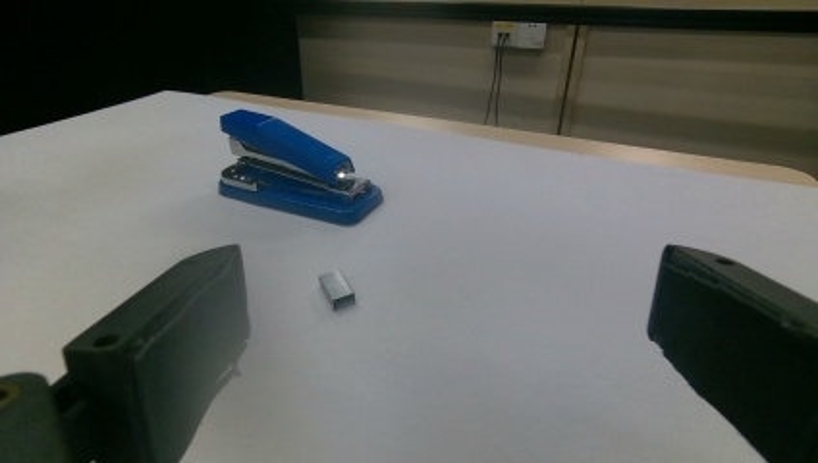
1. How wide should I open the fingers to get around the blue stapler? Tell me briefly.
About 5.9 cm.
